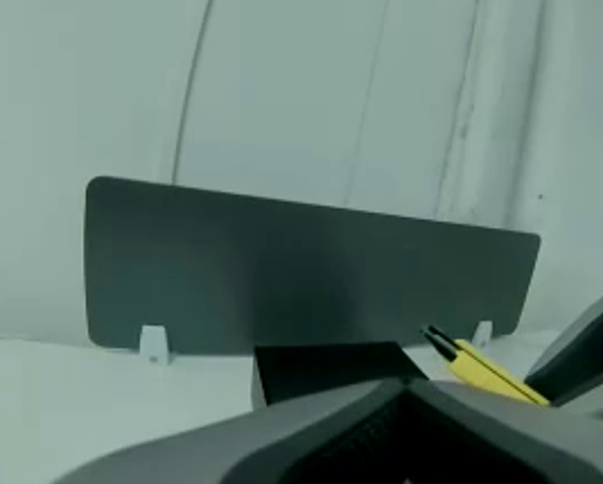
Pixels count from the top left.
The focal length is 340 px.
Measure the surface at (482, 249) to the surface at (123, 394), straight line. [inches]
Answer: 24.1
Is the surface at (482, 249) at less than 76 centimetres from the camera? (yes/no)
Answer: Yes.
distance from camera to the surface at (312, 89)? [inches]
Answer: 22.3
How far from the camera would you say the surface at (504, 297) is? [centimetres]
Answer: 62.6
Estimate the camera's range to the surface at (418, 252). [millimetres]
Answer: 546
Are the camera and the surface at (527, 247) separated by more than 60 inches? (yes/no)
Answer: No.
